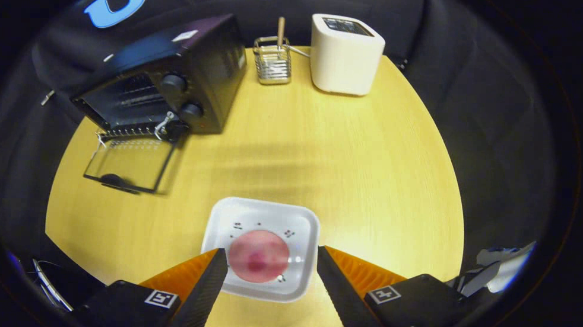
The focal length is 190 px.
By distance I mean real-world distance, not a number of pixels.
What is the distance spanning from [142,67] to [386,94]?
0.456 m

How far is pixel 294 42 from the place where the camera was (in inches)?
23.72

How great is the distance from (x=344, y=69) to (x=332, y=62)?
0.027m

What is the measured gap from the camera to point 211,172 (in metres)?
0.302

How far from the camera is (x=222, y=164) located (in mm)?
308

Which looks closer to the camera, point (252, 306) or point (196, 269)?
point (196, 269)

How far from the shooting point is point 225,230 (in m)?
0.252

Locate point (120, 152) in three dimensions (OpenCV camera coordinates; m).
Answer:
(-0.400, -0.037, 0.329)

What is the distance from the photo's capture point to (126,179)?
29.4 centimetres

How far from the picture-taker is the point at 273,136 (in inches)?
12.98

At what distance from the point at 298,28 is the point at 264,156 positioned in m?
0.599

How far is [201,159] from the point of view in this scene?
317mm

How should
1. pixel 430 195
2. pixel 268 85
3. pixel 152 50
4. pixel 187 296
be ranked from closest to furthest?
pixel 187 296, pixel 152 50, pixel 430 195, pixel 268 85

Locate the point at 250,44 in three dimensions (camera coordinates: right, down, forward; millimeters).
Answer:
(-139, -518, 587)

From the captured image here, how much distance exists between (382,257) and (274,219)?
0.168 metres

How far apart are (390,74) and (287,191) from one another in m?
0.446

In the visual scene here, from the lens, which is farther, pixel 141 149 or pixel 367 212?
pixel 141 149

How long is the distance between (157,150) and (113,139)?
0.216m

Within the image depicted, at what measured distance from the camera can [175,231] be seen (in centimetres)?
25.2

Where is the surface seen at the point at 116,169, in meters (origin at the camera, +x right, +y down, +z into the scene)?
(-0.391, 0.008, 0.307)

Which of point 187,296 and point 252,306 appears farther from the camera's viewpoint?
point 252,306

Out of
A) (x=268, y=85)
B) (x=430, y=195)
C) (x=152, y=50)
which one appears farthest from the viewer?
(x=268, y=85)

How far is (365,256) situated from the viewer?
224mm
